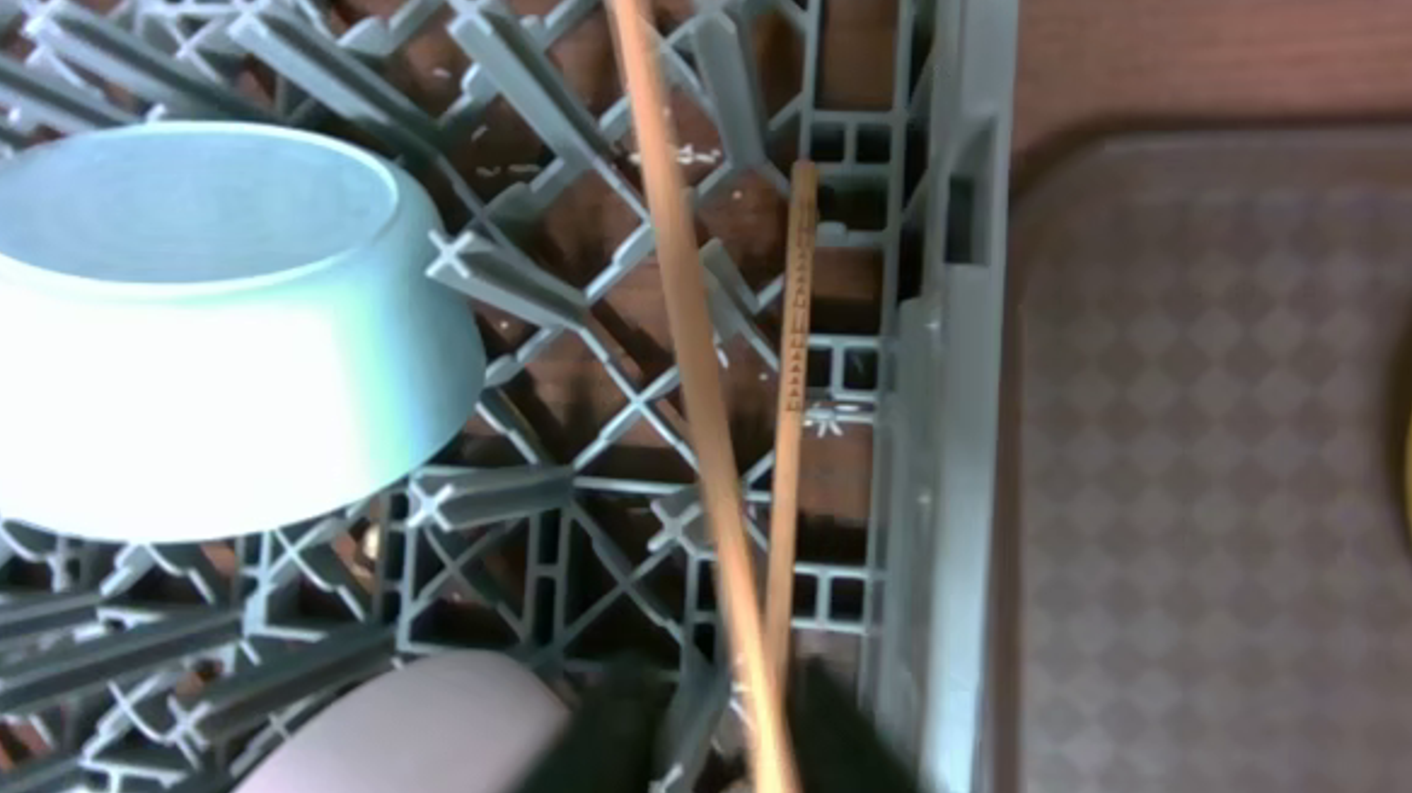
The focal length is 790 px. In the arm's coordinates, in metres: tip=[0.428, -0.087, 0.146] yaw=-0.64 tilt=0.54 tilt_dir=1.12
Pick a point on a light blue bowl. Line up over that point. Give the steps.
Light blue bowl: at (187, 315)
Spot straight below the gripper: (770, 563)
Gap right in the picture ≈ -0.103 m
Gap up in the picture ≈ 0.054 m
Picture right, in the arm's axes = (cos(yaw), sin(yaw)) = (cos(-0.64), sin(-0.64)) = (0.802, -0.597)
Picture up, in the arm's axes = (-sin(yaw), cos(yaw)) = (0.597, 0.802)
Move = gap right × picture right + gap up × picture up = -0.103 × (0.802, -0.597) + 0.054 × (0.597, 0.802) = (-0.050, 0.105) m
Target = tip + move = (0.428, -0.087) + (-0.050, 0.105) = (0.378, 0.018) m
Length of the move = √((-0.050)² + 0.105²) = 0.116 m
Lined up to begin with (within 0.02 m)? 0.116 ≥ 0.02, so no
